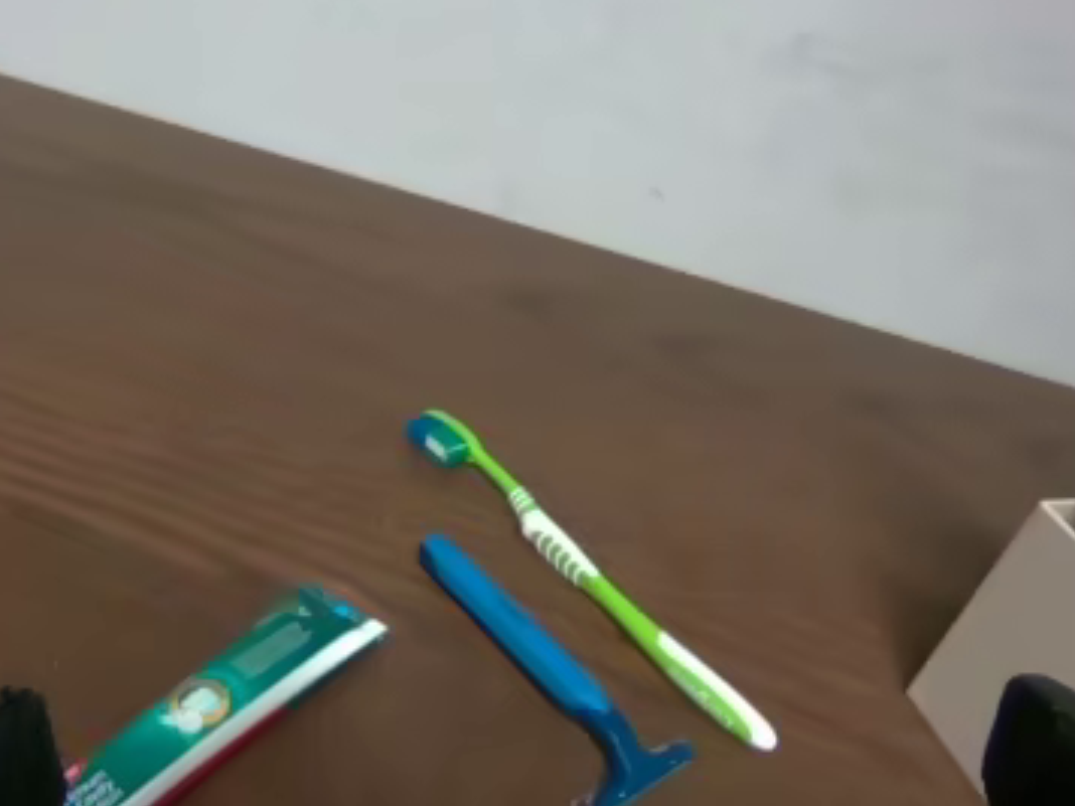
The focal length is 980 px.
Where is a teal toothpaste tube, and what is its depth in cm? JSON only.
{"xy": [315, 629], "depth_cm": 29.8}
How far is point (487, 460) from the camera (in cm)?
39.5
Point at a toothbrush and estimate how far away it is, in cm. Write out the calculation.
Position in the image: (442, 439)
Edges: (421, 418), (774, 743)
Span in the image = sqrt((774 - 421)^2 + (743 - 418)^2) = 480 px
True span ≈ 18.1 cm
Distance = focal length * true span / span in the image = 980 * 18.1 / 480 = 37.0 cm
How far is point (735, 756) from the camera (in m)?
0.311
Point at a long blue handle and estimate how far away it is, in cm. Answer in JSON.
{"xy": [563, 680], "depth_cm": 30.0}
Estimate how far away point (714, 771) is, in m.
0.304
